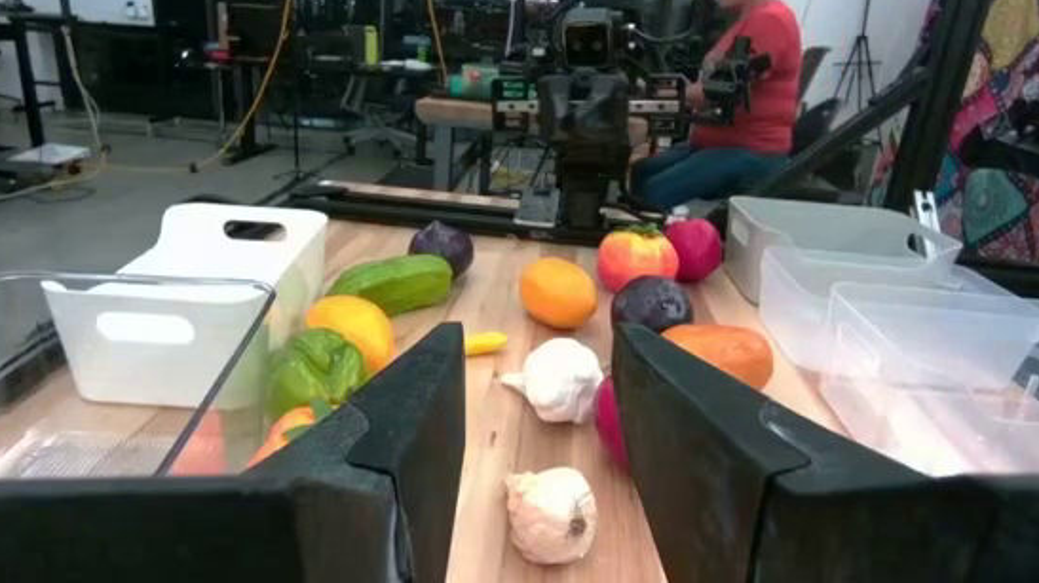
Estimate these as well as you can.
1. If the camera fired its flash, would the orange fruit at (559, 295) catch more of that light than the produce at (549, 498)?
no
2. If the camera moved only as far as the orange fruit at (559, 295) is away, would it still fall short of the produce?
no
